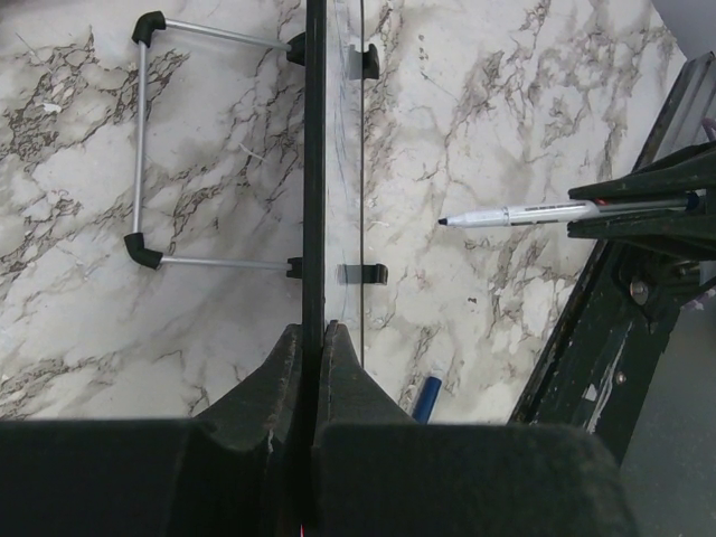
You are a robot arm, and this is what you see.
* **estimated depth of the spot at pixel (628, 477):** 19.0 in.
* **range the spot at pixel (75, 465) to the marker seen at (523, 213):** 8.8 in.
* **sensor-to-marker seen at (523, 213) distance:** 9.0 in.
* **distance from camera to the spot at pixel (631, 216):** 8.9 in.
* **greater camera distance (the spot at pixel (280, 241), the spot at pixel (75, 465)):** The spot at pixel (280, 241).
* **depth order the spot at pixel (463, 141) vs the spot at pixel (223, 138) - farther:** The spot at pixel (463, 141).
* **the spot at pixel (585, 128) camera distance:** 20.8 in.
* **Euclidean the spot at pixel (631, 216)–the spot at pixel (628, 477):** 14.7 in.
